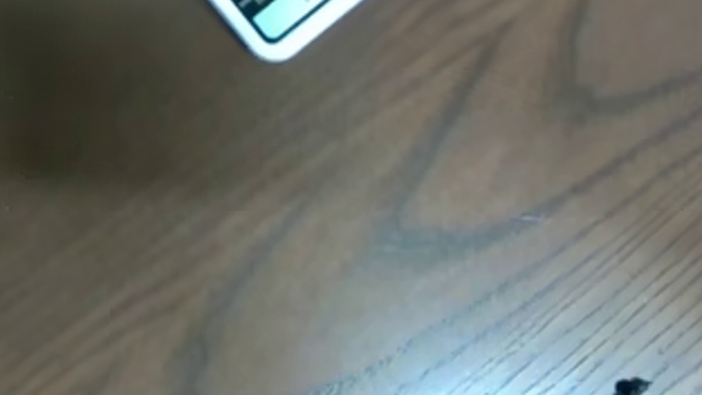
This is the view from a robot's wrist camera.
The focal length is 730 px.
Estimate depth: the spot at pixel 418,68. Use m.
0.315 m
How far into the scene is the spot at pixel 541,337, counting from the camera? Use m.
0.311 m
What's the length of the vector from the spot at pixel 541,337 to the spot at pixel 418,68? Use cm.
12.3 cm
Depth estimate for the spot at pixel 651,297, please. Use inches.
12.4 in
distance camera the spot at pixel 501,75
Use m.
0.318 m
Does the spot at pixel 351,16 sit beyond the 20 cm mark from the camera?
yes
